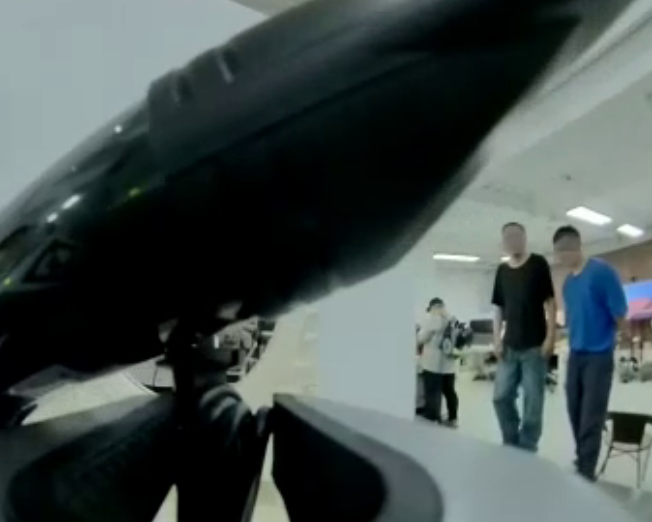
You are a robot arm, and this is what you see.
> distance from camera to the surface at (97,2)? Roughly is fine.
0.57 meters
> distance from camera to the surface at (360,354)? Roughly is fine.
0.78 meters
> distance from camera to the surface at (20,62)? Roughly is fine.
0.43 meters
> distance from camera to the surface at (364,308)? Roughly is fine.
0.81 meters
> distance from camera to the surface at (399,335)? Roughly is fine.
0.86 meters
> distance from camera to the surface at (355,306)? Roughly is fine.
0.80 meters
